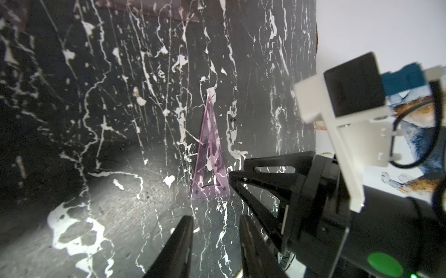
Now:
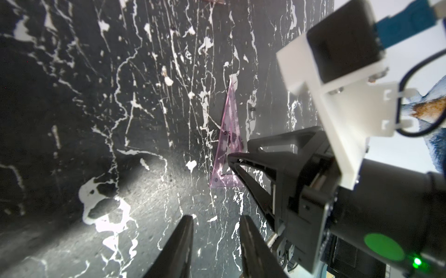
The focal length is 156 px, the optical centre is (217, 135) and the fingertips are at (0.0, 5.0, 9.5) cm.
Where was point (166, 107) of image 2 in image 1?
[139, 126]
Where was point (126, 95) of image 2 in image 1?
[95, 119]
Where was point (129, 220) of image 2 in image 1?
[103, 241]
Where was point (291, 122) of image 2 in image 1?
[275, 128]
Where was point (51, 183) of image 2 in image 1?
[17, 213]
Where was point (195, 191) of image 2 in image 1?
[174, 205]
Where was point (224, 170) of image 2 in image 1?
[205, 181]
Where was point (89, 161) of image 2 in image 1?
[57, 187]
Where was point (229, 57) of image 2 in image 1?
[205, 72]
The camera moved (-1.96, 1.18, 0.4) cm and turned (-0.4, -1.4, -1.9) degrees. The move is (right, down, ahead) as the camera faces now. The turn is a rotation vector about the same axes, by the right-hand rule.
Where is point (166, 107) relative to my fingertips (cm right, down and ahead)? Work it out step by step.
Match in image 1: (139, 126)
Lens distortion: small
Corrected for the turn = (139, 126) rotated by (0.4, 1.4, 1.9) degrees = (144, 123)
Shift in x = 144 - 166 = -22 px
Pixels from centre = 144 - 217 = -73 px
Depth = (focal length × move right - pixels from centre × move ahead) / shift = (156 × (-1.96) - (-73) × 0.4) / (-22) = (-305.76 - (-29.2)) / (-22) = -276.56 / (-22) = 12.6 cm
Right of the camera = (x - centre x) × depth / focal length = (166 - 217) × 12.6 / 156 = -4.1 cm
Down from the camera = (y - centre y) × depth / focal length = (107 - 135) × 12.6 / 156 = -2.3 cm
Offset = (right, down, depth) - fingertips = (-4.1, -2.3, 12.6) - (0.0, 5.0, 9.5) = (-4.1, -7.3, 3.1) cm
Is that point where the fingertips would close? no
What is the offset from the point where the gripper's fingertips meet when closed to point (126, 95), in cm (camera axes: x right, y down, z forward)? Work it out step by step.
Match in image 1: (95, 119)
Lens distortion: small
Corrected for the turn = (95, 119) rotated by (0.4, 1.4, 1.9) degrees = (102, 114)
Shift in x = 102 - 126 = -24 px
Pixels from centre = 102 - 217 = -115 px
Depth = (focal length × move right - pixels from centre × move ahead) / shift = (156 × (-1.96) - (-115) × 0.4) / (-24) = (-305.76 - (-46)) / (-24) = -259.76 / (-24) = 10.8 cm
Right of the camera ≈ -6.3 cm
Down from the camera ≈ -2.6 cm
Offset = (right, down, depth) - fingertips = (-6.3, -2.6, 10.8) - (0.0, 5.0, 9.5) = (-6.3, -7.6, 1.3) cm
Is that point where the fingertips would close? no
